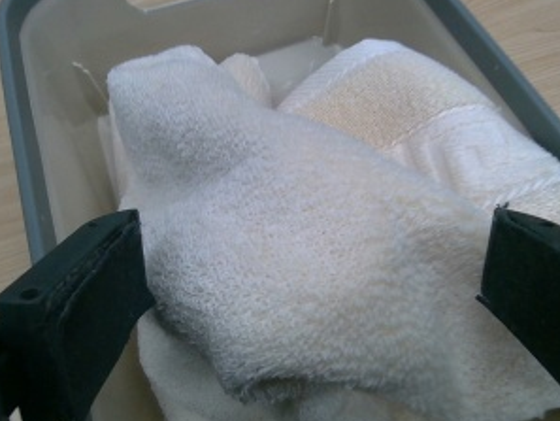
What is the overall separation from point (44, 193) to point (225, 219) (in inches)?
3.47

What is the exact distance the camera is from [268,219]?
0.093 meters

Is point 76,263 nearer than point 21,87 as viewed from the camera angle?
Yes

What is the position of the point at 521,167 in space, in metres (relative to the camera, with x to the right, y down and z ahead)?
(0.088, -0.016, 0.150)

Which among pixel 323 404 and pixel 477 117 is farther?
pixel 477 117

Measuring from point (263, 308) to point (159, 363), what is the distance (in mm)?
69

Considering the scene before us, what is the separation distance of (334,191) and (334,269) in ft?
0.064

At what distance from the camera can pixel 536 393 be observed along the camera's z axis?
0.096 meters

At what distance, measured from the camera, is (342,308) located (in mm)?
85

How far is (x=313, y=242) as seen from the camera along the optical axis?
3.53 inches

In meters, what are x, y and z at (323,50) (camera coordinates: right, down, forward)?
(0.029, -0.109, 0.278)

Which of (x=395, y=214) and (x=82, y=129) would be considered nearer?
(x=395, y=214)

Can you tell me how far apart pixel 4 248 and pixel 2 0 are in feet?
0.418

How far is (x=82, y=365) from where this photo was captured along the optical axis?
68mm

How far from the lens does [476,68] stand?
0.586ft

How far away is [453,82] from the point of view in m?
0.170

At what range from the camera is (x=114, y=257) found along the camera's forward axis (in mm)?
78

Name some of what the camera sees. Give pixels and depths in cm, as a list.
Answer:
- towel [296, 216]: 9.3 cm
- bin [14, 93]: 15.6 cm
